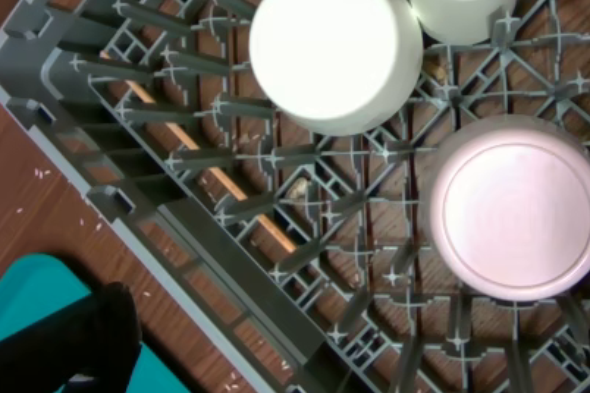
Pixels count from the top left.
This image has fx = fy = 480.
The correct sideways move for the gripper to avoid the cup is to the right.
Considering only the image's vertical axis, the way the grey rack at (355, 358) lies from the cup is down.
